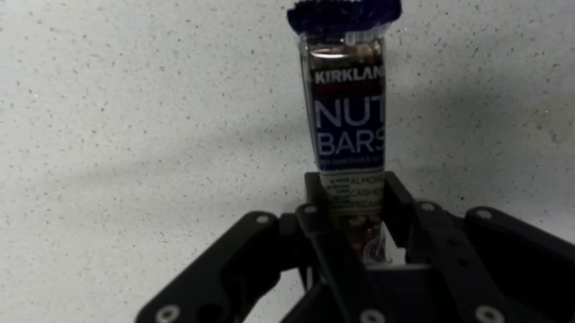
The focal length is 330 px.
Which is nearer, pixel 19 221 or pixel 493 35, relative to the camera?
pixel 493 35

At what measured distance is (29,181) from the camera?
26.3cm

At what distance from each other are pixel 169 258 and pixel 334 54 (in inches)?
9.45

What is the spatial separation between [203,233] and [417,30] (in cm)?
22.3

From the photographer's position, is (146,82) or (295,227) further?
(146,82)

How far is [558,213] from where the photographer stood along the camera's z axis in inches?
10.30

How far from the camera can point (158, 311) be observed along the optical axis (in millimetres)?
81

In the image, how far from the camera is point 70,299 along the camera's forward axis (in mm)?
314

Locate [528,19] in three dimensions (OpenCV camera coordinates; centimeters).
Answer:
(14.9, -9.0, 20.7)

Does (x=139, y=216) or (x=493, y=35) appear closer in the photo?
(x=493, y=35)

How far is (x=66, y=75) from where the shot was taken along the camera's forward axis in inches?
9.00

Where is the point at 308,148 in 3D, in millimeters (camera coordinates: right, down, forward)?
(14, -10, 246)

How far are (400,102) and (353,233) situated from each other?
0.113 m

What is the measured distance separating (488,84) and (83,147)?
29.6 cm

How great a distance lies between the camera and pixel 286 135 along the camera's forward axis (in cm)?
24.2

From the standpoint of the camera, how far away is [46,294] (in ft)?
1.024

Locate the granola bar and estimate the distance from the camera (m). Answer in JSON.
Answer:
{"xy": [348, 116], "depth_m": 0.138}

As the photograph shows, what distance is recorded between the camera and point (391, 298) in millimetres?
86
